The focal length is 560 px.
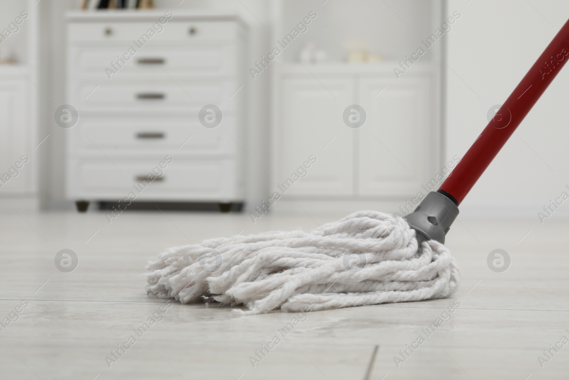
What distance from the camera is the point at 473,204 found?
2.51 metres

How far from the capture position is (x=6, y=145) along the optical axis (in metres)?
2.98

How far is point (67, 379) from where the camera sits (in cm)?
37

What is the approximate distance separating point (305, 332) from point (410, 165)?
244 centimetres

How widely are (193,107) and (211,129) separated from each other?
0.14m

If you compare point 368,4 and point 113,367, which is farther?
point 368,4

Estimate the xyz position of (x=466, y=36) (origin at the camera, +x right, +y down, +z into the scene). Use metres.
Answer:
(0.82, -0.69, 2.51)

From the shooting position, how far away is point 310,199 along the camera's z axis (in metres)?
2.84

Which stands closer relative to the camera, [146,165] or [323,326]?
[323,326]

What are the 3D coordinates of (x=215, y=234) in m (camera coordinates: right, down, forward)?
(-0.20, 0.13, 1.63)

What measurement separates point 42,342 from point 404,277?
375mm

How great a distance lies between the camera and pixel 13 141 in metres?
2.99

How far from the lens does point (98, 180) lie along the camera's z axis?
2.83 m

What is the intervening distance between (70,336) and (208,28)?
2467 millimetres

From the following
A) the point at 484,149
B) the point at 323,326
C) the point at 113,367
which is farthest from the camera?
the point at 484,149

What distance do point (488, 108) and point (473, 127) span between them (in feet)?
0.35

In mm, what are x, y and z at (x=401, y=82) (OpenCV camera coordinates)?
(587, -538, 2819)

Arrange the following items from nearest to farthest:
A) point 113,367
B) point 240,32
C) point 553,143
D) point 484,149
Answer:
point 113,367 < point 484,149 < point 553,143 < point 240,32

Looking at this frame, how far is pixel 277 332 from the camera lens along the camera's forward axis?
489mm

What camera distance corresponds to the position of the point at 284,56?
10.5 feet

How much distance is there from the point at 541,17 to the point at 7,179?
273cm

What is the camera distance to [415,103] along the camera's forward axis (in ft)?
9.27

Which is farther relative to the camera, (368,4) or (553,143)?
(368,4)
